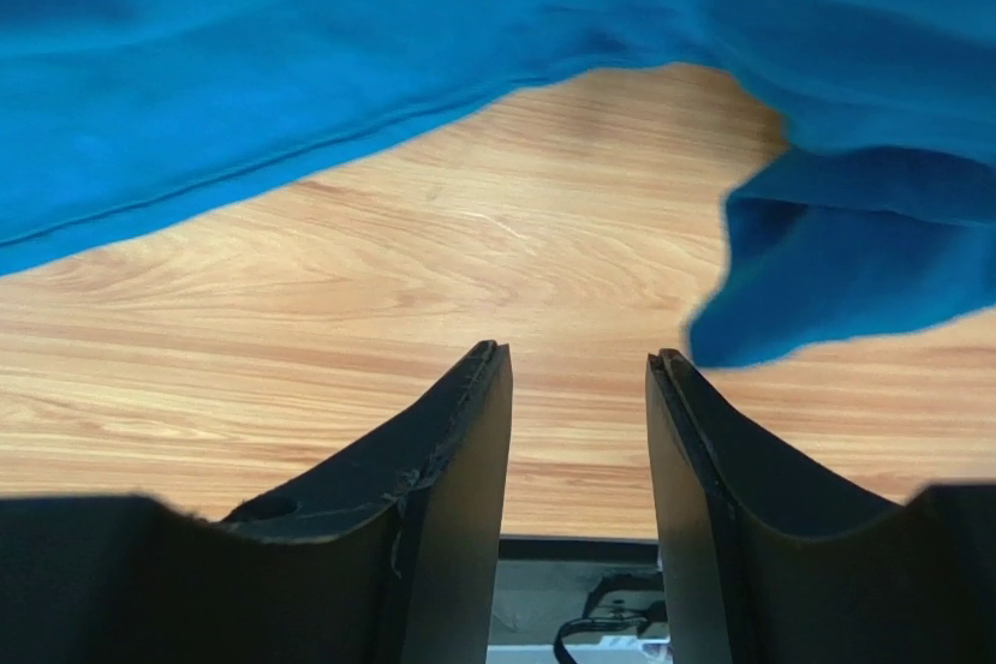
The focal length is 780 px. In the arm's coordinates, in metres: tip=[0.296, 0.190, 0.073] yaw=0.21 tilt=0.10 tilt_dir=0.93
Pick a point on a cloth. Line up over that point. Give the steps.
Cloth: at (147, 19)
Spot straight below the gripper: (558, 162)
Gap right in the image ~ -0.078 m
Gap up in the image ~ 0.045 m
Image right, in the arm's axes = (cos(yaw), sin(yaw)) = (cos(0.21), sin(0.21)) = (0.978, 0.208)
Image up, in the arm's axes = (-sin(yaw), cos(yaw)) = (-0.208, 0.978)
Move = gap right * image right + gap up * image up = -0.078 * (0.978, 0.208) + 0.045 * (-0.208, 0.978) = (-0.086, 0.028) m
Target = tip + move = (0.296, 0.190) + (-0.086, 0.028) = (0.210, 0.218) m
Distance to move = sqrt((-0.086)**2 + 0.028**2) = 0.090 m
Lined up to begin with (within 0.02 m)? 0.090 >= 0.02, so no
